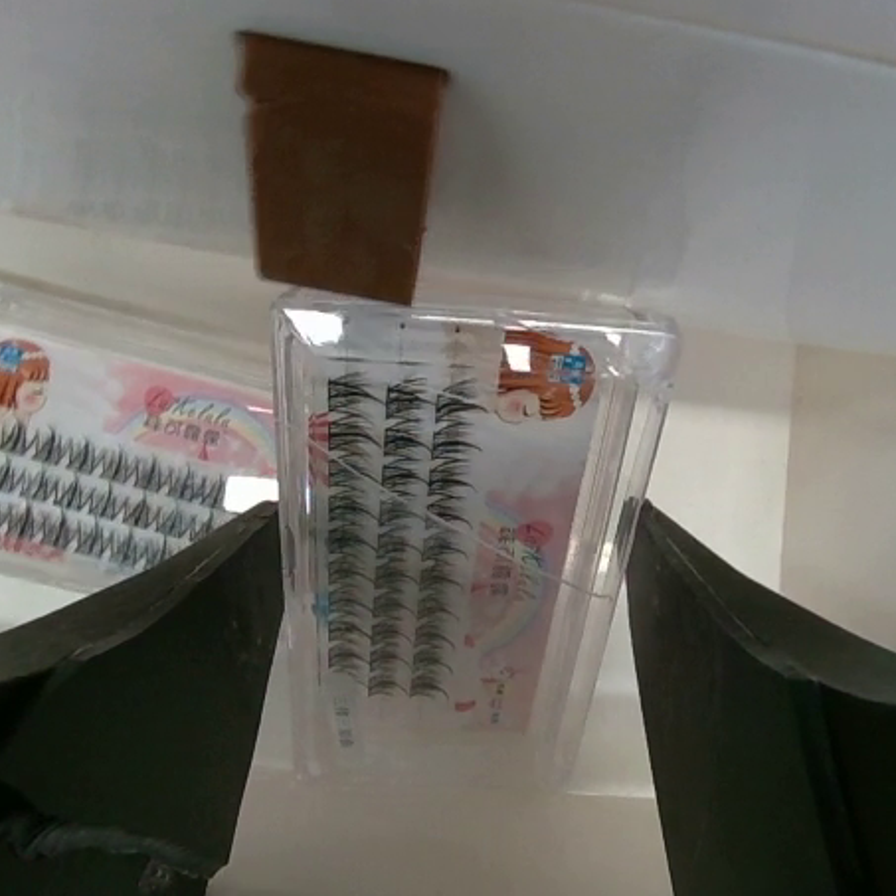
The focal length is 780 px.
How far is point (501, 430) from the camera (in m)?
0.125
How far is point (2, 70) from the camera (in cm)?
8.0
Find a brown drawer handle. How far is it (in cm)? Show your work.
Pixel: (343, 159)
Edge pixels: (248, 155), (429, 185)
Apparent size = sqrt((429 - 248)^2 + (185 - 155)^2) = 183 px
Actual size ≈ 2.0 cm
Distance = focal length * actual size / apparent size = 780 * 2.0 / 183 = 8.5 cm
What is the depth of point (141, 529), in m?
0.192
